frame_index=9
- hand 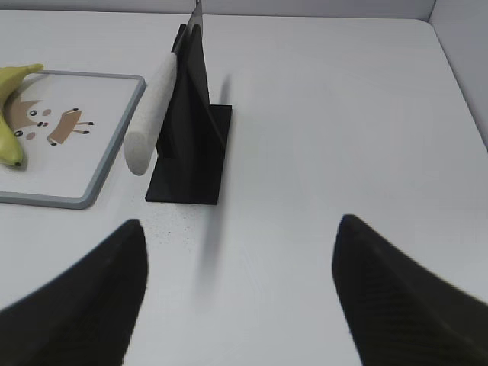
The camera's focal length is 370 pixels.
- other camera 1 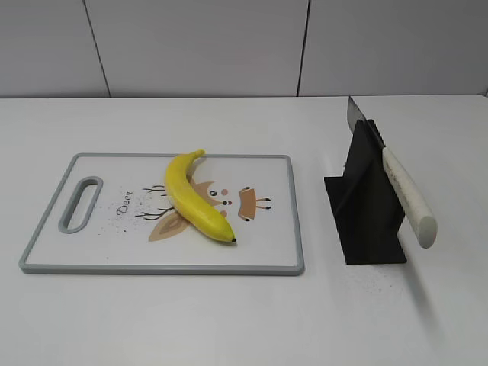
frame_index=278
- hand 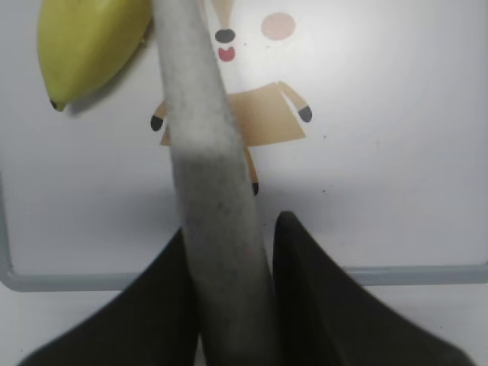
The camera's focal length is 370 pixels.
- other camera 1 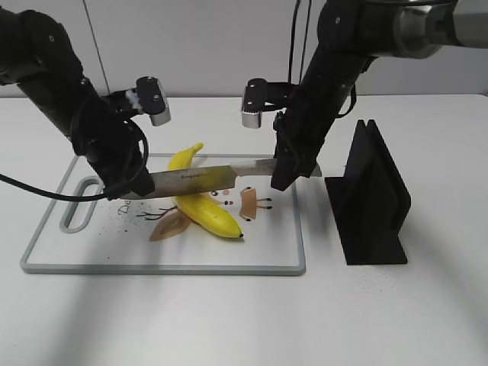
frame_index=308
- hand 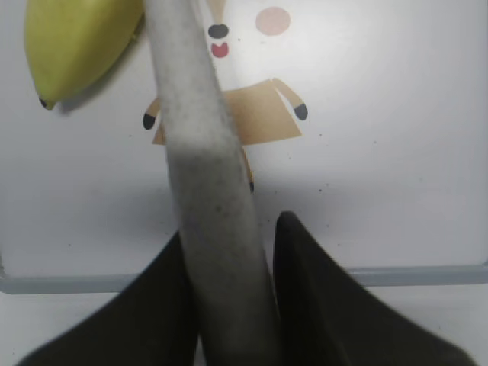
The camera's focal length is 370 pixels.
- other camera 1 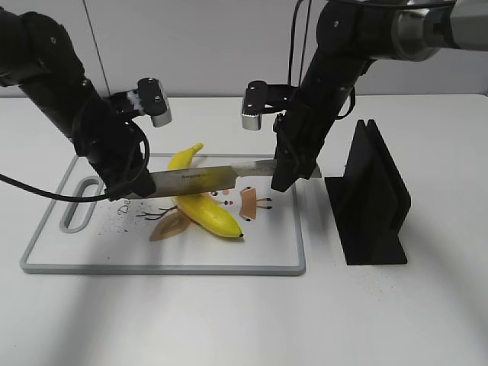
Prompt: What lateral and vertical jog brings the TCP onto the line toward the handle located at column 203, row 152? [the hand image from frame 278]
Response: left: 0.009 meters; up: 0.042 meters

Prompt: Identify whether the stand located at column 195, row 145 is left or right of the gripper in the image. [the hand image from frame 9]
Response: left

